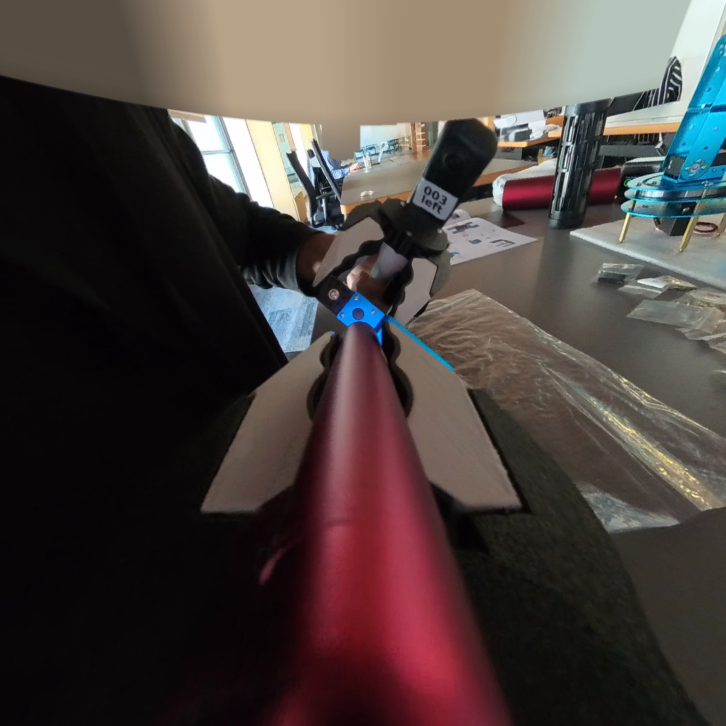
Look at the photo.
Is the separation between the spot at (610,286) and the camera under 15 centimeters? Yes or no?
no
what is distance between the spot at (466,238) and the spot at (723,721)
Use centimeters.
They're about 61 centimeters apart.
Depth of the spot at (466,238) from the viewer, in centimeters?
Around 59 centimeters.
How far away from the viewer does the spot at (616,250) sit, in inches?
I'd estimate 17 inches.
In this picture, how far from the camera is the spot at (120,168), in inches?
Roughly 7 inches.
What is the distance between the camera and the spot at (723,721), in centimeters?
Maybe 11 centimeters.
